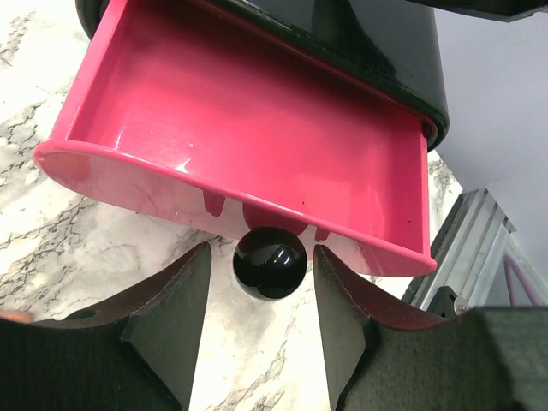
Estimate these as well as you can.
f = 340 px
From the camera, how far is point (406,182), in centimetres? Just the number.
19.8
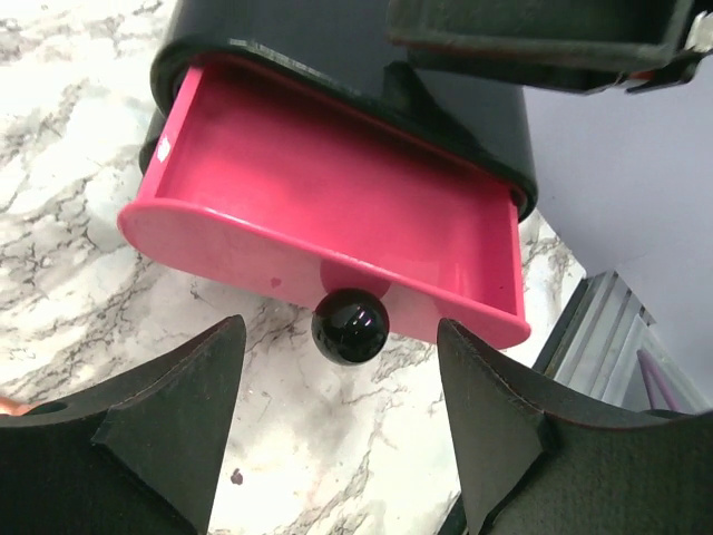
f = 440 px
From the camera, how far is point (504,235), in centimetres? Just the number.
23.3
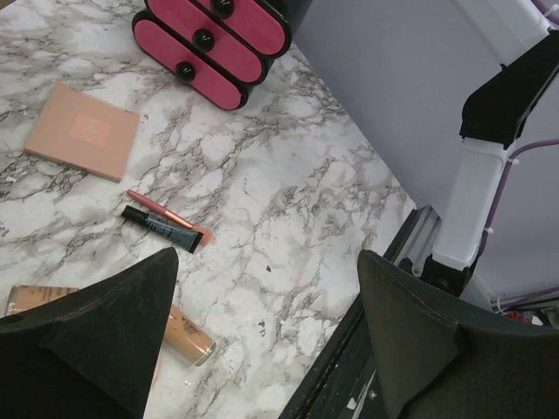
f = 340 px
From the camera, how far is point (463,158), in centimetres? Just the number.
45.4
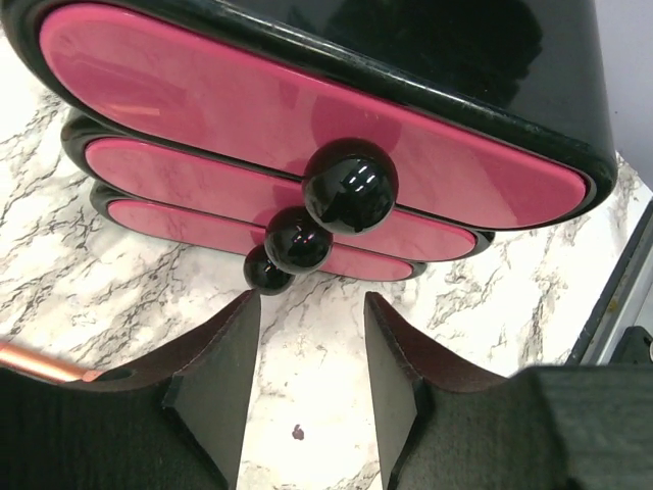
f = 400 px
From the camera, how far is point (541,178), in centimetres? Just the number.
13.4
